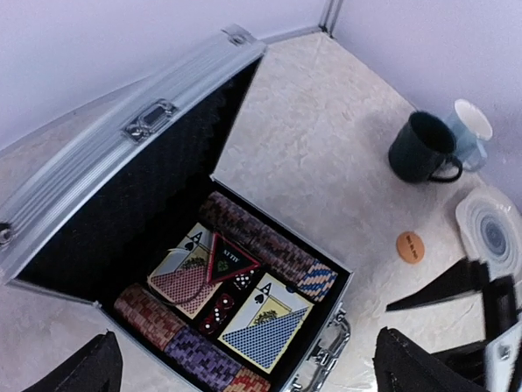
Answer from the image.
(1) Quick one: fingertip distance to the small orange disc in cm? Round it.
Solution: Approx. 38 centimeters
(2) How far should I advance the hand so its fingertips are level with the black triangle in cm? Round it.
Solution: Approx. 20 centimeters
